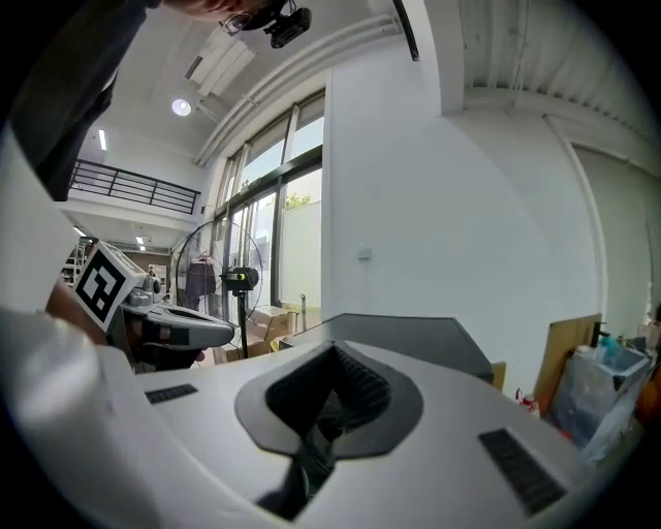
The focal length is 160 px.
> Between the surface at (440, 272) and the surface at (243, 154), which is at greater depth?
the surface at (243, 154)
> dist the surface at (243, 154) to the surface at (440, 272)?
about 4.36 meters
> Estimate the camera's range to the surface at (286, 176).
about 2.07 meters
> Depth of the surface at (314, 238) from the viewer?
about 1.75 meters
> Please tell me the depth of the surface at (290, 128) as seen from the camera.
about 2.17 meters
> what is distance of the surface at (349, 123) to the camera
about 1.26 meters
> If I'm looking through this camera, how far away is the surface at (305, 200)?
about 1.90 meters
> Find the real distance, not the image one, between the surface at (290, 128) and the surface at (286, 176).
about 1.09 meters
